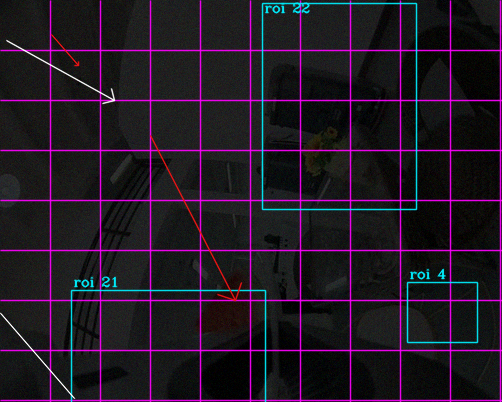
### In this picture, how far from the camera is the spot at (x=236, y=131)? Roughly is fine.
The camera is 8 feet from the spot at (x=236, y=131).

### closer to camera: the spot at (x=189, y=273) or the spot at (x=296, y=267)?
The spot at (x=296, y=267), by the look of it.

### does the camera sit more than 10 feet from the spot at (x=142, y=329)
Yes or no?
No.

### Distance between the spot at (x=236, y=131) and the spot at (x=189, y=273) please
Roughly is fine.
Around 9 feet, point to point.

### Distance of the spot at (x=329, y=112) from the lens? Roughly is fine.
I'd say 4 feet.

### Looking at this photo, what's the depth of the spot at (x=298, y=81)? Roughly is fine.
It's about 4 feet away.

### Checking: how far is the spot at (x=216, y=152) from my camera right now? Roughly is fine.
I'd say 9 feet.

